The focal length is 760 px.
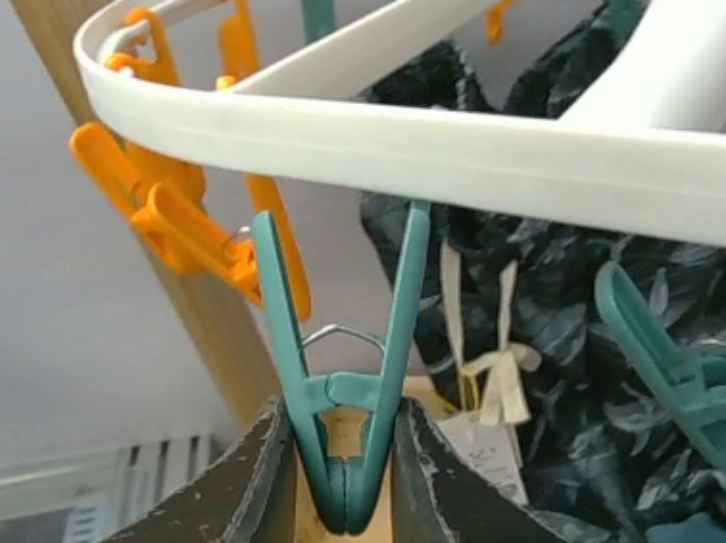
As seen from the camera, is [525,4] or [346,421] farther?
[525,4]

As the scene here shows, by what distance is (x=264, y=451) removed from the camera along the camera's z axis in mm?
109

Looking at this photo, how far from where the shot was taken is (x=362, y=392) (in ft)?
0.420

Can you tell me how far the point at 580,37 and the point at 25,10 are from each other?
287 millimetres

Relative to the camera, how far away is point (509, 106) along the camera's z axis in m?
0.468

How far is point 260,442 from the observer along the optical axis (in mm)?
114

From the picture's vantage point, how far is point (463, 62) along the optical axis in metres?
0.418

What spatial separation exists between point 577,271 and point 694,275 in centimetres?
7.8

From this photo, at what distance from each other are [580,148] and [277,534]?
0.226ft

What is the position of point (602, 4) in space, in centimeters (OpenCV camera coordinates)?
(13.4, -14.9, 42.8)

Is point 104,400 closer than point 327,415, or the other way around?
point 327,415

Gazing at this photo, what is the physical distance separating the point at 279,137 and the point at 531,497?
500 millimetres

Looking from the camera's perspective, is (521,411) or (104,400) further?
(104,400)

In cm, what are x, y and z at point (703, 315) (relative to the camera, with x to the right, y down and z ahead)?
(22.9, 3.0, 50.1)

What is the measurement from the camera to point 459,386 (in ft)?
1.727

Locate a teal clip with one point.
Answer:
[331,476]

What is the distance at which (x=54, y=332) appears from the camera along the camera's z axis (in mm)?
633

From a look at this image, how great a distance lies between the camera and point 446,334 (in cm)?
51.0

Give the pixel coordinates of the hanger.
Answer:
[557, 167]
